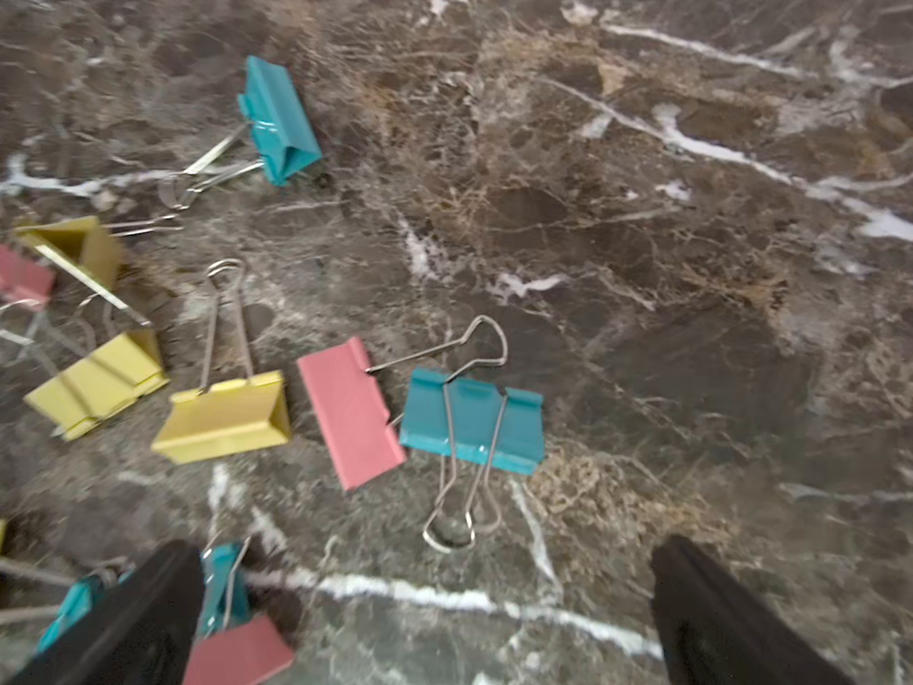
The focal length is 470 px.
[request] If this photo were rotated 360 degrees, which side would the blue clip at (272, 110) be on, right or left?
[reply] left
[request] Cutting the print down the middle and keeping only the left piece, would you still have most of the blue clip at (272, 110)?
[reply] yes
